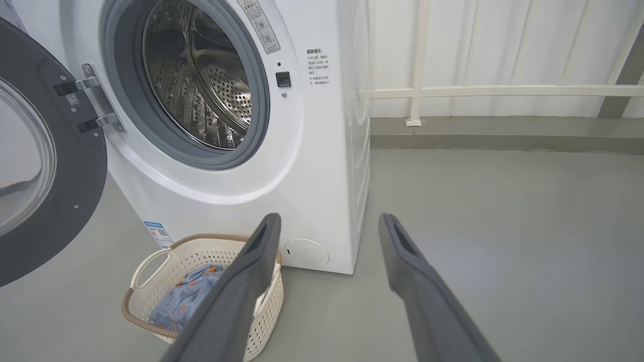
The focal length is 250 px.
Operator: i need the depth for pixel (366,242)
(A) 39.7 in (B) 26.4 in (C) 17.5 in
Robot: (B) 26.4 in
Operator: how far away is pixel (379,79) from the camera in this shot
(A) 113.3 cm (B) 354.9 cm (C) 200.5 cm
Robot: (A) 113.3 cm
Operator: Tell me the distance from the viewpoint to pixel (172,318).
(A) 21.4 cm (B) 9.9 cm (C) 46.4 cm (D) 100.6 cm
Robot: (C) 46.4 cm
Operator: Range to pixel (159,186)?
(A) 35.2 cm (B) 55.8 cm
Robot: (B) 55.8 cm
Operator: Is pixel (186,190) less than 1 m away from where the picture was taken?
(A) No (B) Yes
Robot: (B) Yes
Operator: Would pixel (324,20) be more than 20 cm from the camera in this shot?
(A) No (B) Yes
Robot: (B) Yes
